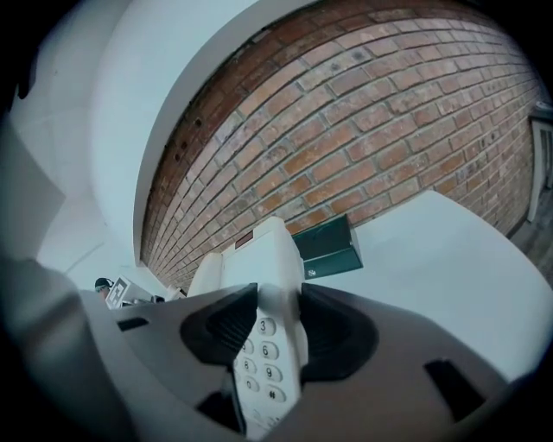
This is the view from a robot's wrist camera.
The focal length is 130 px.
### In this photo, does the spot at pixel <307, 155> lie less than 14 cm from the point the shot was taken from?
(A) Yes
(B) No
(B)

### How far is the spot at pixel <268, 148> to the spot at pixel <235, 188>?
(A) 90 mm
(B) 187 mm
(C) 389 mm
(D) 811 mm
(B)

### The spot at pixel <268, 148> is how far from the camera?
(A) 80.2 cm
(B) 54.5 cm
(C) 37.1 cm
(C)

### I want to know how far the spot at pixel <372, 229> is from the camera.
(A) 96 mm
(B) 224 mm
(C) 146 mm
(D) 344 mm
(D)

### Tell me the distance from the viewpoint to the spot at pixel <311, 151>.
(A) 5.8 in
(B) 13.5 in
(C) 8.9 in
(B)

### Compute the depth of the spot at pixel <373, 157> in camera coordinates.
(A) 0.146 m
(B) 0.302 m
(B)

